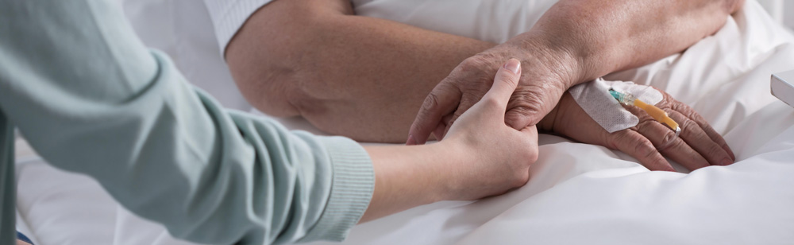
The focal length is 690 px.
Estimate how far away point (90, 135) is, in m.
0.325
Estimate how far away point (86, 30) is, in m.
0.321
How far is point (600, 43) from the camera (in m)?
0.617
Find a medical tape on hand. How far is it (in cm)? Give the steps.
Pixel: (610, 106)
Endpoints: (573, 99), (660, 101)
Span in the image = sqrt((660 - 573)^2 + (101 - 99)^2) = 87 px
Actual span: about 7.6 cm
Depth = focal length * actual span / span in the image = 690 * 7.6 / 87 = 60.3 cm
